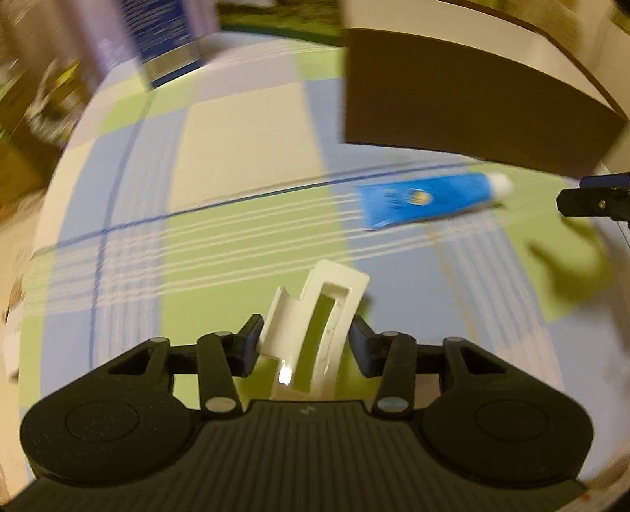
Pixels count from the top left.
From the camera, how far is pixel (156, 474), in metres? About 0.04 metres.
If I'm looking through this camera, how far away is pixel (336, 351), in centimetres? Depth: 14 centimetres.
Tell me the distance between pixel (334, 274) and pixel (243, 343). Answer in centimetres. The distance is about 7 centimetres.
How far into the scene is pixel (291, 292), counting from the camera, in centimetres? Approximately 21 centimetres.
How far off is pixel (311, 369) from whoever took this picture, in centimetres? Somewhere near 16 centimetres.
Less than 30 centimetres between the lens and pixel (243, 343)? Yes.
